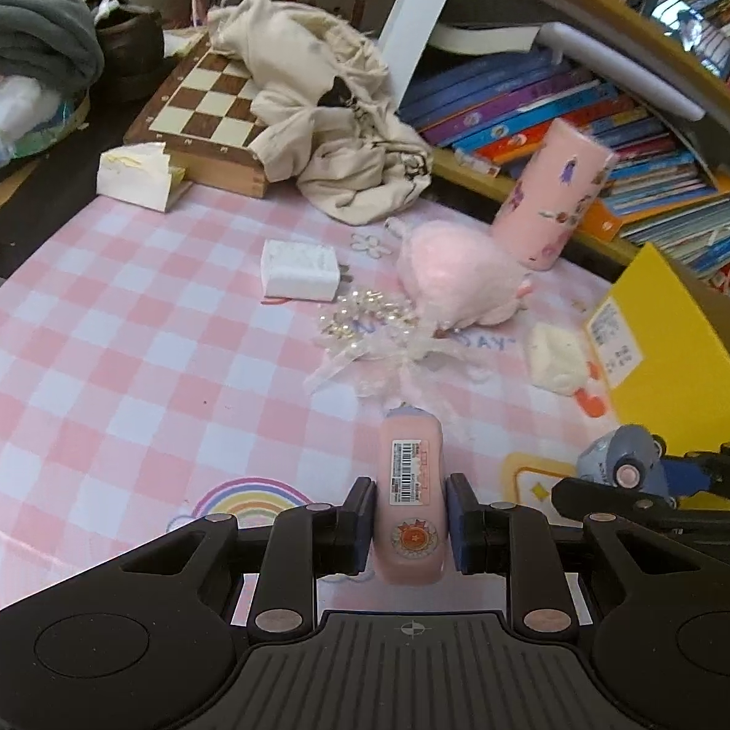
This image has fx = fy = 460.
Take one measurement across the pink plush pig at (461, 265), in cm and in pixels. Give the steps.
Physical size: about 7.8 cm
Edge pixels: (457, 224), (468, 326)
Size in the image = sqrt((468 - 457)^2 + (326 - 224)^2) = 103 px
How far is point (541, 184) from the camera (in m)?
0.445
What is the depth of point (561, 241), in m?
0.485
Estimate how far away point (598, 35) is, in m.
0.482
